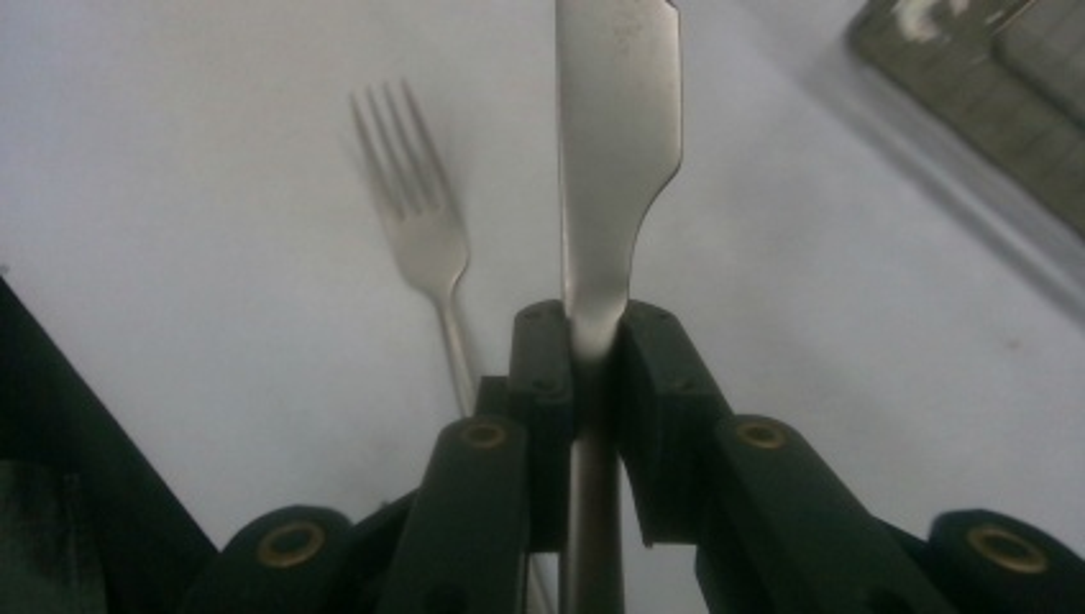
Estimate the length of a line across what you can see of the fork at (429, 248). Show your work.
Real size ≈ 2.3 cm
Edge pixels: (398, 260), (465, 235)
Apparent size = √((465 − 398)² + (260 − 235)²) = 72 px
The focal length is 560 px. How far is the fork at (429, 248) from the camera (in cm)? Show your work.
Distance = focal length × real size ÷ apparent size = 560 × 2.3 ÷ 72 = 17.9 cm
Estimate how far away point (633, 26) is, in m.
0.080
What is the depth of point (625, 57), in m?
0.080
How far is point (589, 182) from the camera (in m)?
0.081
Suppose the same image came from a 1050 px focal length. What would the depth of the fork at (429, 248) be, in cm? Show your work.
Distance = focal length × real size ÷ apparent size = 1050 × 2.3 ÷ 72 = 33.5 cm
